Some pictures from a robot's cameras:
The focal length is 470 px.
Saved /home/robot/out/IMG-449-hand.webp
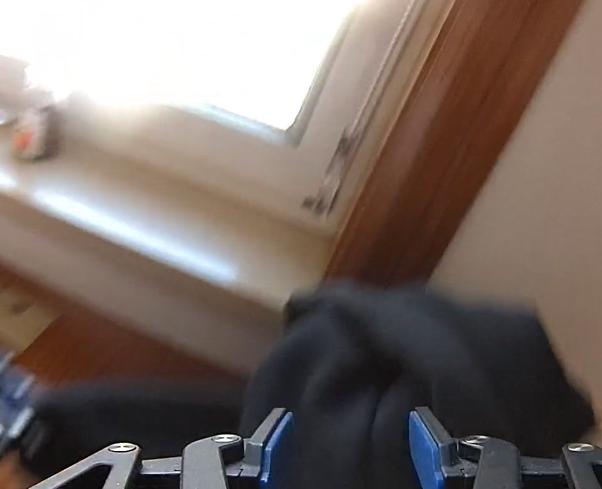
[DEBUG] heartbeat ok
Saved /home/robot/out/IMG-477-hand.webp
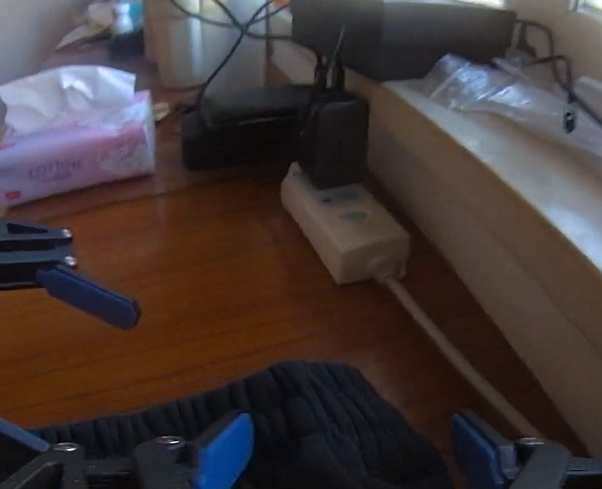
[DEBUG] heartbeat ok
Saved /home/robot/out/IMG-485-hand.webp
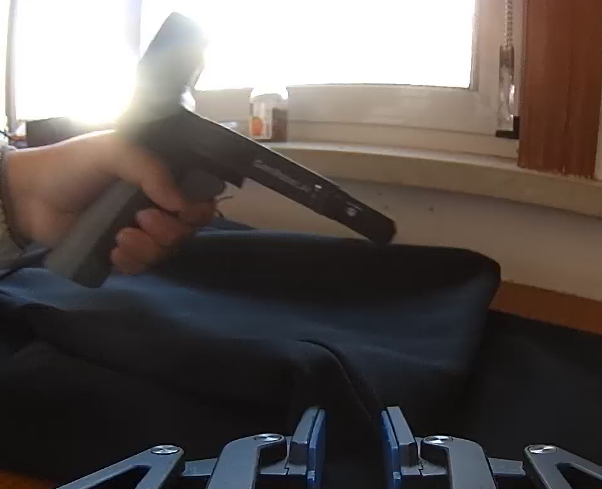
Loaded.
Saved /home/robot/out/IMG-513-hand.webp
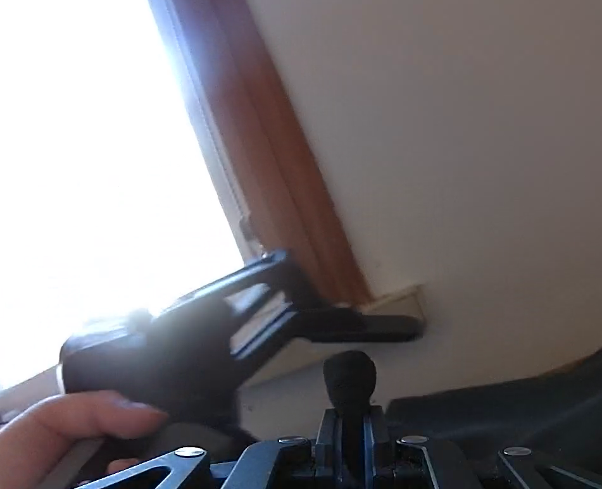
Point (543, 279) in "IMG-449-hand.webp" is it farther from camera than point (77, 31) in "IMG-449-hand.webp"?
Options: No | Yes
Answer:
No
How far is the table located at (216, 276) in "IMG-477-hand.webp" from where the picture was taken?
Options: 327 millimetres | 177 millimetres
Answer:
327 millimetres
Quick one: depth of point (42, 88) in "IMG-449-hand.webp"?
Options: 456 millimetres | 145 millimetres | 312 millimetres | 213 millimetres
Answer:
456 millimetres
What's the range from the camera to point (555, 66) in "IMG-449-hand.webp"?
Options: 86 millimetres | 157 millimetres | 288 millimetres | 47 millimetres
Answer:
288 millimetres
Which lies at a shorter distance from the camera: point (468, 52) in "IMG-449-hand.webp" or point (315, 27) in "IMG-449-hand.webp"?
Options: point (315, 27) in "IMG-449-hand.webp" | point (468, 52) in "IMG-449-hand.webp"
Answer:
point (468, 52) in "IMG-449-hand.webp"
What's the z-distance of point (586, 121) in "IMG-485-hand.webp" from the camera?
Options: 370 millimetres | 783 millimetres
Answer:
370 millimetres
